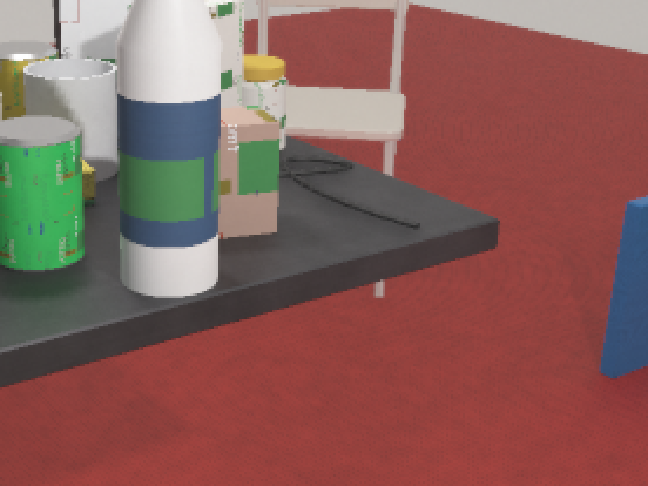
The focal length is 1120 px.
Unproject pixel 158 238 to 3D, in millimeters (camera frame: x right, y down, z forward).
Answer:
(-122, -4, 819)

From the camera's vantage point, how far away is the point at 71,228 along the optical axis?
865 millimetres

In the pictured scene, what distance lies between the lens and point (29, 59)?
3.576 feet

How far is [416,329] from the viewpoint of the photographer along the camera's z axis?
2857 millimetres

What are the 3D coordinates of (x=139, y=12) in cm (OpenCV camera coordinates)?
(-12.8, -16.1, 77.4)

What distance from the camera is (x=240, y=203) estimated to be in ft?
3.104

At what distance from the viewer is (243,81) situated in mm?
1138

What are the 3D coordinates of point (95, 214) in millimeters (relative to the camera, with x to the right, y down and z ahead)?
(-205, -25, 991)

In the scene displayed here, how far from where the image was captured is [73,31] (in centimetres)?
113.5

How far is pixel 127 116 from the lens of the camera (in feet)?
2.607

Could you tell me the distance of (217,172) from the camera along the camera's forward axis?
831mm

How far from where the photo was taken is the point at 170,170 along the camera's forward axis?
800 millimetres
